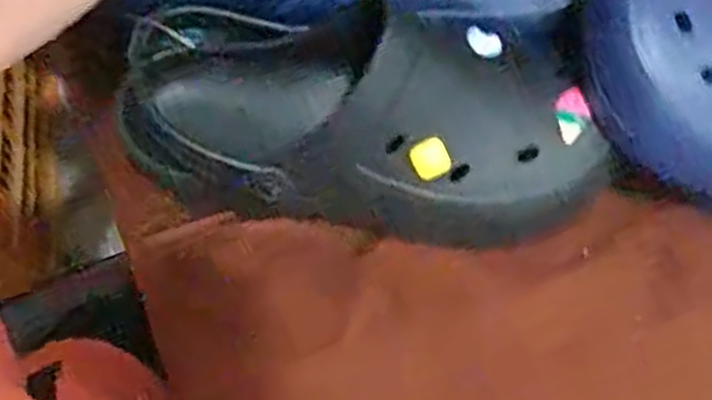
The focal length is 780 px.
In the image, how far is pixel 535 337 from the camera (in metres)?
0.43

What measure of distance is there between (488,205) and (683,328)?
0.436 feet

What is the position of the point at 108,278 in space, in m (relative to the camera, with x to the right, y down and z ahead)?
(-0.140, 0.044, 0.442)

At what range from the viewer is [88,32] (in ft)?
1.42

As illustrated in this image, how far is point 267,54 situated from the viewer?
1.463 ft

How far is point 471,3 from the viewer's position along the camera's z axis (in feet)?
1.46

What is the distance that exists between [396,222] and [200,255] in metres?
0.12

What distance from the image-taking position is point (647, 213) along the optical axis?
45.6 centimetres

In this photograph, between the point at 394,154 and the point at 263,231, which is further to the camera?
the point at 263,231

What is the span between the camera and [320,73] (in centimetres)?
44.9

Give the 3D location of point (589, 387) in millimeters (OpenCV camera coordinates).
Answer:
(127, 102, 419)

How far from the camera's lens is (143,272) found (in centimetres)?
44.6

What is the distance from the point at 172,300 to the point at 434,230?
0.15m

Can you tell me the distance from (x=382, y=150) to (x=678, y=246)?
0.18 m

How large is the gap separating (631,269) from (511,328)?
0.258ft

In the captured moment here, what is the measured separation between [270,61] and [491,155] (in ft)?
0.45

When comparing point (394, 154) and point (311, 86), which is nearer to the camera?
point (394, 154)

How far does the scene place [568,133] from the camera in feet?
1.35

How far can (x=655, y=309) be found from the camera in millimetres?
435

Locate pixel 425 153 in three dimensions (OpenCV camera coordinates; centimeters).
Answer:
(3.6, -2.3, 40.1)
